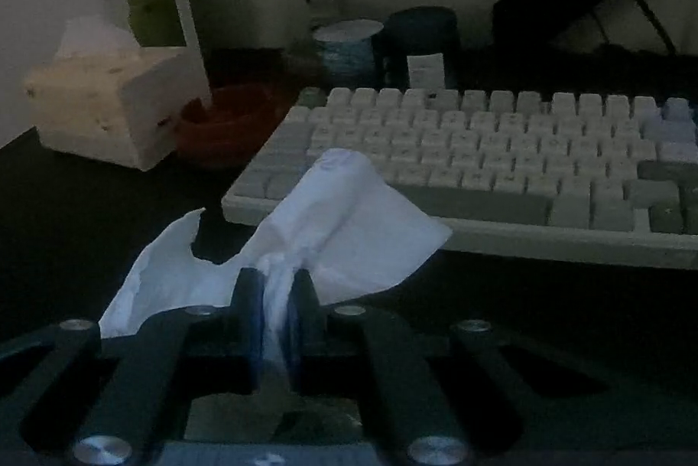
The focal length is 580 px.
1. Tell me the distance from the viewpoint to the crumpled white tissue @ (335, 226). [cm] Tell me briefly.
15.1 centimetres from the camera.
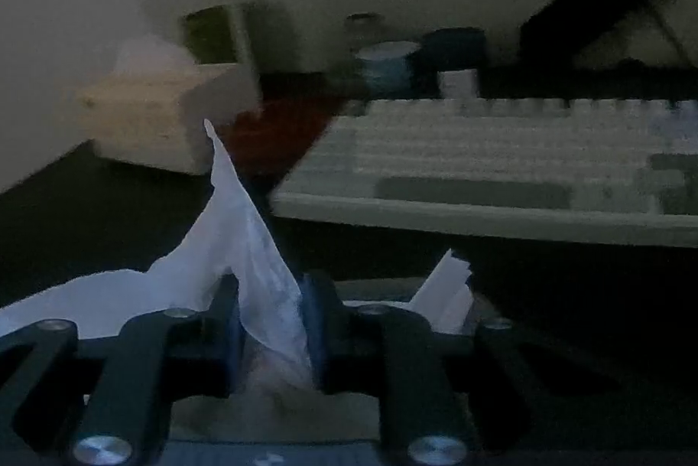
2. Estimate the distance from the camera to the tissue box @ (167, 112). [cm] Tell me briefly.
46.2 centimetres, roughly.
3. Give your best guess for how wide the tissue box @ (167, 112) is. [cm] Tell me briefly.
That'd be about 8.5 centimetres.
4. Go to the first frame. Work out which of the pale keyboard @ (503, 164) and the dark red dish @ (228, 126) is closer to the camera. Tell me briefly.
The pale keyboard, by the look of it.
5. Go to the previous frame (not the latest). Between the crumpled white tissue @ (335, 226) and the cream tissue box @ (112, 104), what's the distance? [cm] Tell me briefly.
Looks like 30.2 centimetres.
